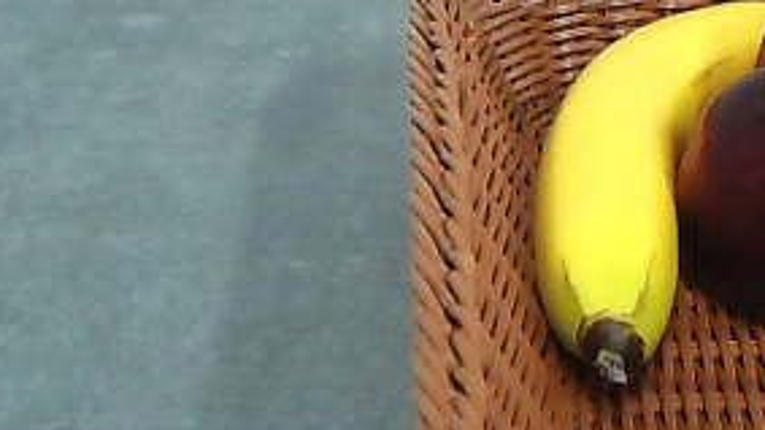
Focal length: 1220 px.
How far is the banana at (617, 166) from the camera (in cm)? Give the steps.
True size ≈ 3.8 cm
Opposite edges: (544, 141), (674, 186)
Size in pixels = √((674 - 544)² + (186 - 141)²) = 138 px
Distance from the camera = focal length · true size / size in pixels = 1220 · 3.8 / 138 = 33.6 cm
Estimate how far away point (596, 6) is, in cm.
42.5
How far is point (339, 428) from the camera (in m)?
0.31
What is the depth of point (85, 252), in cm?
37.5
